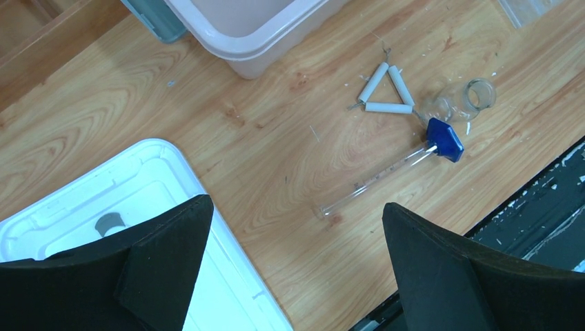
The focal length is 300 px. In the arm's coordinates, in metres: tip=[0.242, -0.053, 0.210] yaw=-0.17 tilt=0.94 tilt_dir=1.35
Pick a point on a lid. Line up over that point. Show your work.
Lid: pixel (147, 175)
Spot straight below the gripper: (285, 195)
Gap right in the image ≈ -0.154 m
Gap up in the image ≈ 0.019 m
Image right, in the arm's axes = (cos(yaw), sin(yaw)) = (cos(-0.17), sin(-0.17)) = (0.986, -0.169)
Image up, in the arm's axes = (-sin(yaw), cos(yaw)) = (0.169, 0.986)
Move = gap right × image right + gap up × image up = -0.154 × (0.986, -0.169) + 0.019 × (0.169, 0.986) = (-0.149, 0.045) m
Target = tip + move = (0.242, -0.053) + (-0.149, 0.045) = (0.093, -0.008) m
Distance to move = √((-0.149)² + 0.045²) = 0.156 m
Already lined up (within 0.02 m)? 0.156 ≥ 0.02, so no
